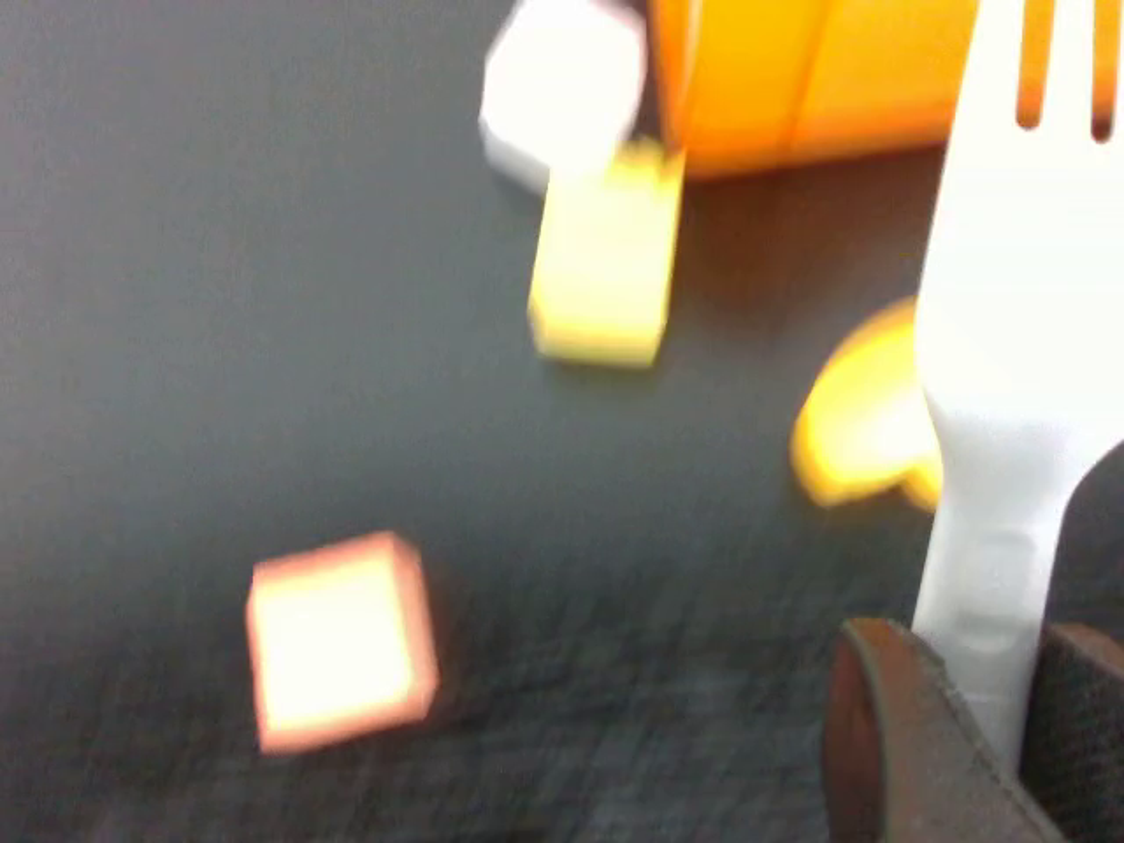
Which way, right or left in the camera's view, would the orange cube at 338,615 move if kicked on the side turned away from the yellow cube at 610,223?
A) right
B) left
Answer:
A)
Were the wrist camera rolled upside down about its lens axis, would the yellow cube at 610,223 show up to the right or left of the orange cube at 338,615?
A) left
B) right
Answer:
A)
